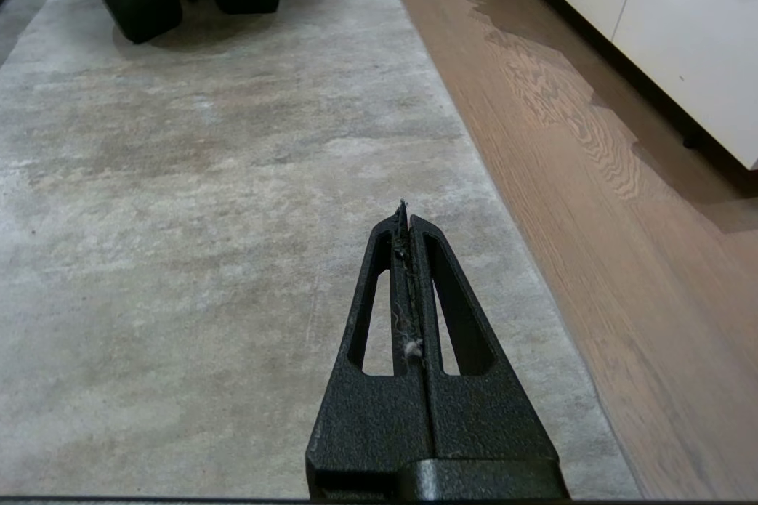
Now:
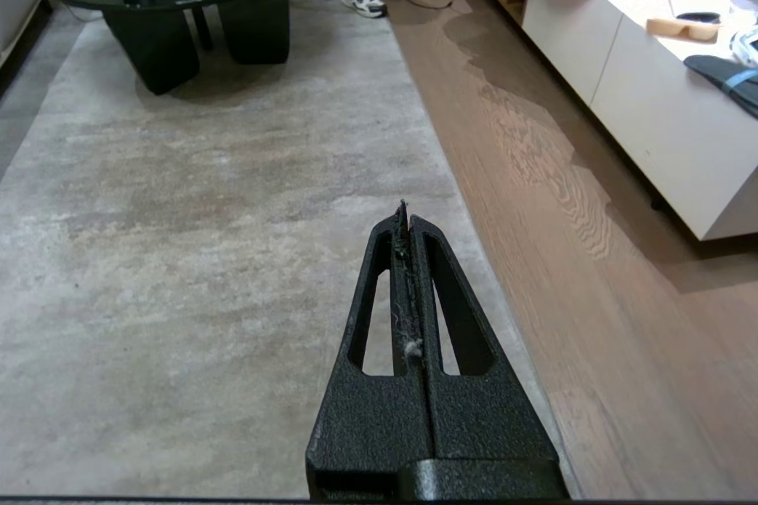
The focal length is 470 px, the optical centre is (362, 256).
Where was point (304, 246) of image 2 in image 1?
[293, 189]
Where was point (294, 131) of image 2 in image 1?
[284, 76]
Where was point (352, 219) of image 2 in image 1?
[347, 160]
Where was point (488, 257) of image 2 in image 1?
[501, 198]
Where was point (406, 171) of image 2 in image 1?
[408, 113]
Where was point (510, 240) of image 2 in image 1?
[526, 180]
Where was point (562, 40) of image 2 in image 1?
out of view
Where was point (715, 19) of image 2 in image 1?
out of view
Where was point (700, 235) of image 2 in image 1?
[749, 165]
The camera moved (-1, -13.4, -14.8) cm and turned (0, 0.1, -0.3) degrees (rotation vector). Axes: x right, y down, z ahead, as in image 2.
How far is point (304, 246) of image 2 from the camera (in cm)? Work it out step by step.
Match in image 1: (293, 189)
Lens distortion: small
Without the rotation = (293, 189) rotated by (0, -0.1, 0.3) degrees = (293, 189)
Shift in y = 189 − 246 = -57 px
Pixels from centre = 189 − 256 = -67 px
Depth = (focal length × move down − pixels from centre × move ahead) / shift = (470 × (-13.4) − (-67) × (-14.8)) / (-57) = (-6298 − 991.6) / (-57) = -7289.6 / (-57) = 127.9 cm
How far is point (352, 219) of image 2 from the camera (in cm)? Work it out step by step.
Match in image 1: (347, 160)
Lens distortion: small
Without the rotation = (347, 160) rotated by (0, -0.1, 0.3) degrees = (347, 160)
Shift in y = 160 − 219 = -59 px
Pixels from centre = 160 − 256 = -96 px
Depth = (focal length × move down − pixels from centre × move ahead) / shift = (470 × (-13.4) − (-96) × (-14.8)) / (-59) = (-6298 − 1420.8) / (-59) = -7718.8 / (-59) = 130.8 cm
